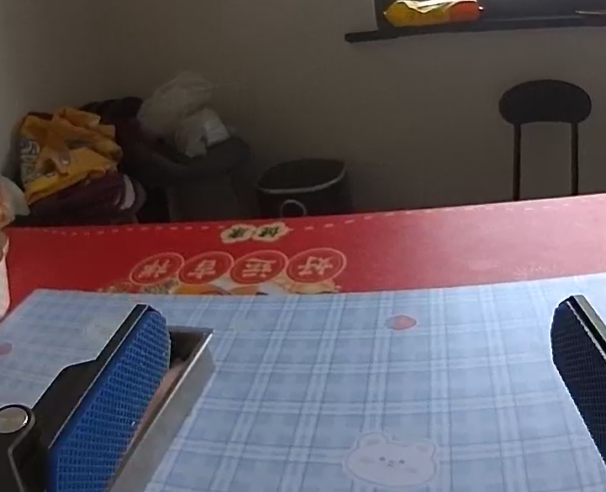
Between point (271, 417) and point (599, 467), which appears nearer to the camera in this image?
point (599, 467)

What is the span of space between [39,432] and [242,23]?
4.587ft

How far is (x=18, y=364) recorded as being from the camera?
50.7 centimetres

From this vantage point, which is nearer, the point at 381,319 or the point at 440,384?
the point at 440,384

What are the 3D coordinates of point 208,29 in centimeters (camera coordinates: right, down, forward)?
(-27.2, -59.0, 134.0)

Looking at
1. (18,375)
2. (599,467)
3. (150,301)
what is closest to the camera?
(599,467)

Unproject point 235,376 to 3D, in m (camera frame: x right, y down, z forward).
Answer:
(-0.061, 0.118, 0.458)

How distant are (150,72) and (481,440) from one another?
138.5cm

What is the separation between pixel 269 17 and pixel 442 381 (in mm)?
1163

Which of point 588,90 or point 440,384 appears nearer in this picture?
point 440,384

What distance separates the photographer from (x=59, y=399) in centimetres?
8.2

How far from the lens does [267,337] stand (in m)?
0.505

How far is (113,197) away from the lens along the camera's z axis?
3.400 ft

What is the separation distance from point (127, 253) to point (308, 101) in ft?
2.640

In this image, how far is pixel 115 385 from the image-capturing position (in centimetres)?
9.3

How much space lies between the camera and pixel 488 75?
124.4cm

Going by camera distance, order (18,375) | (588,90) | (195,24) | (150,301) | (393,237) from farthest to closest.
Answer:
(195,24), (588,90), (393,237), (150,301), (18,375)

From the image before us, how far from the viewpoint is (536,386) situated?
14.75 inches

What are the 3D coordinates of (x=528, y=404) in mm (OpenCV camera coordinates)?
(168, 126, 360)

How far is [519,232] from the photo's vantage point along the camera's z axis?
1.965 ft

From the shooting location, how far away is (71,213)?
3.195ft

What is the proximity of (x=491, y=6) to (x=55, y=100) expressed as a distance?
1.217m

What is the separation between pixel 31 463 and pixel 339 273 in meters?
0.530
